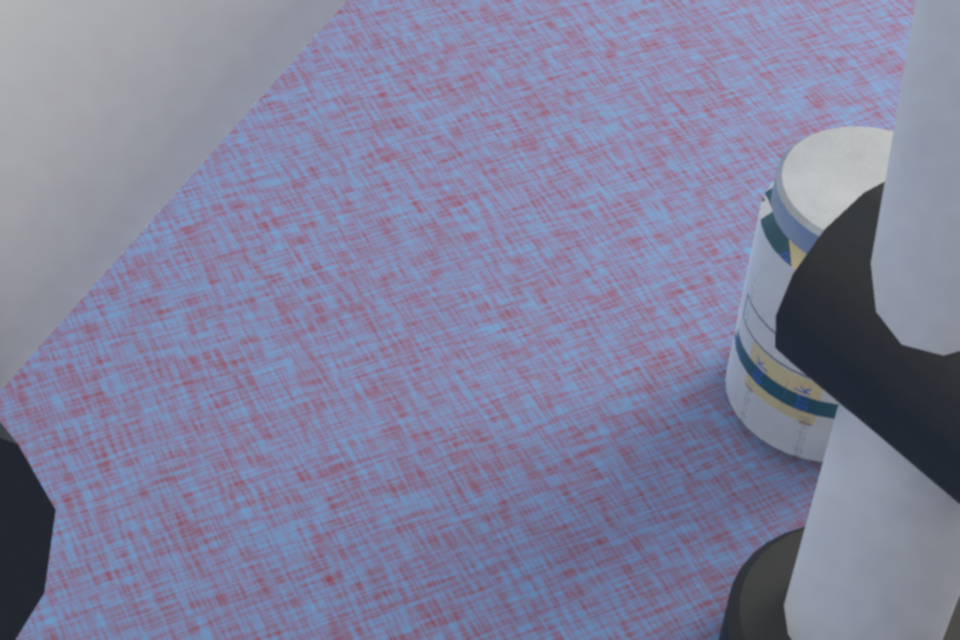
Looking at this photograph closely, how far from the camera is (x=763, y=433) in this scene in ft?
2.496

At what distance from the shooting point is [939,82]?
1.535ft

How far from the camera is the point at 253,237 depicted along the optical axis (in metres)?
0.842

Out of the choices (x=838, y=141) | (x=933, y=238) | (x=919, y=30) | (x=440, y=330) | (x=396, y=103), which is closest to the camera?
(x=919, y=30)

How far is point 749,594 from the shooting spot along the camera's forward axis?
67.2cm

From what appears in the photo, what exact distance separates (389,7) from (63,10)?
744 mm

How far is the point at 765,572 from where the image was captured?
0.679 metres

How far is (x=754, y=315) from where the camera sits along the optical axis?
0.735 meters

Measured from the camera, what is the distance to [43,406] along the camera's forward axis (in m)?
0.765

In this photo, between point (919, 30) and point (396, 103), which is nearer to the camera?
point (919, 30)

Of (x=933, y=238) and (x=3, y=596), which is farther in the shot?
(x=933, y=238)

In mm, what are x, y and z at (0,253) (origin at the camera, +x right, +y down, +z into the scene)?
(-62, -9, 242)

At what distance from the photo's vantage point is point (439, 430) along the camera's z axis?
0.766 metres

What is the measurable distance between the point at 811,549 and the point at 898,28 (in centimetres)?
43.1

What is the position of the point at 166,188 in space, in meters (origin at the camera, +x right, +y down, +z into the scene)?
(-0.043, -0.018, 0.257)

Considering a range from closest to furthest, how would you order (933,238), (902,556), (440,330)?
(933,238) < (902,556) < (440,330)

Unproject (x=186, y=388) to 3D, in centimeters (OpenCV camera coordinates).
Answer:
(-12.1, 2.8, 77.6)

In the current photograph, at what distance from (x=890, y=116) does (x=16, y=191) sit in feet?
2.424

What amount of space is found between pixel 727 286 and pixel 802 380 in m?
0.113

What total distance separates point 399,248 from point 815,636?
28.6cm

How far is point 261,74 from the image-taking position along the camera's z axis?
0.842 ft

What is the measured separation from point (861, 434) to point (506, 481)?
20.5cm

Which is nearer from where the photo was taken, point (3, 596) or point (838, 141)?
point (3, 596)
